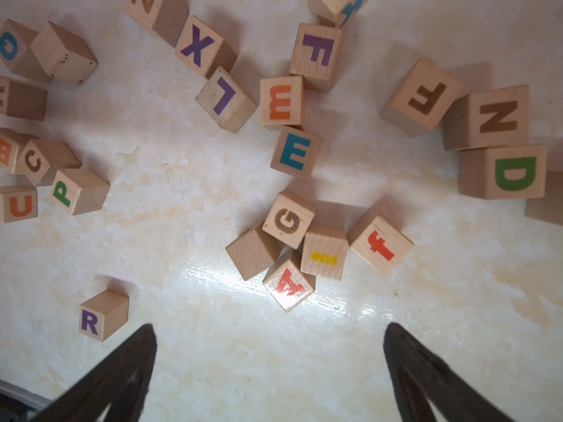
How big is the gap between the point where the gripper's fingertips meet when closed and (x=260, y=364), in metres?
0.157

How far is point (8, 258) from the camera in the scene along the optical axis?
10.24 inches

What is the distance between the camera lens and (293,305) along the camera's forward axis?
0.592 ft

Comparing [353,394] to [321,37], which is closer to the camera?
[321,37]

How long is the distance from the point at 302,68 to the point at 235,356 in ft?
0.780

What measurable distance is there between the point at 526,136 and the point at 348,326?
167 millimetres

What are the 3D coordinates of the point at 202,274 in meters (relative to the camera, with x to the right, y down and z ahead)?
(-0.075, 0.056, 0.222)

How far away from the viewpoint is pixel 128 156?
0.710 ft

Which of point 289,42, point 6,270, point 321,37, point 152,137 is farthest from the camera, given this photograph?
point 6,270

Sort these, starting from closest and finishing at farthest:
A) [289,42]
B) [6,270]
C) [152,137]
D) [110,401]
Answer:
1. [110,401]
2. [289,42]
3. [152,137]
4. [6,270]

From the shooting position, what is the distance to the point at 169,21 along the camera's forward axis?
0.578ft

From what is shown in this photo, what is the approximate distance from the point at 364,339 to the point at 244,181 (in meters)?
0.161

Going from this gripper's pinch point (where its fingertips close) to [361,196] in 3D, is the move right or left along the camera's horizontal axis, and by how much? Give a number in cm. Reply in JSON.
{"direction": "right", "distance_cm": 6.8}

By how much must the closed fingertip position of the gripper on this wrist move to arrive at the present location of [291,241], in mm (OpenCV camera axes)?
(13, -28, 76)

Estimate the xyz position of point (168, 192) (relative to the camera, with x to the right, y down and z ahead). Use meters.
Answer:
(-0.107, -0.017, 0.216)

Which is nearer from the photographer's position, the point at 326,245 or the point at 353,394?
the point at 326,245

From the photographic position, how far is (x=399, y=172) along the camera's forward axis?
183 mm

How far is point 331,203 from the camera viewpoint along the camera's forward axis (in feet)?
0.636

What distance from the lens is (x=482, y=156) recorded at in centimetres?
15.0

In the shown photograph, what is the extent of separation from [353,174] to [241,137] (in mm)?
96

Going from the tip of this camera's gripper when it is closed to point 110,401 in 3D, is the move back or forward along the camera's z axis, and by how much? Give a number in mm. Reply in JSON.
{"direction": "back", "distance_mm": 24}

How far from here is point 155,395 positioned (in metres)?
0.252

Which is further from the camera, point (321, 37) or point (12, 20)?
point (12, 20)

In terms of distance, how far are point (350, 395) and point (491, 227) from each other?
171 mm

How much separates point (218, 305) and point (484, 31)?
282 millimetres

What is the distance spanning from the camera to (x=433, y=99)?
0.479 feet

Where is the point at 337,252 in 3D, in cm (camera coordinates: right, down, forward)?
(3.9, 2.7, 16.9)
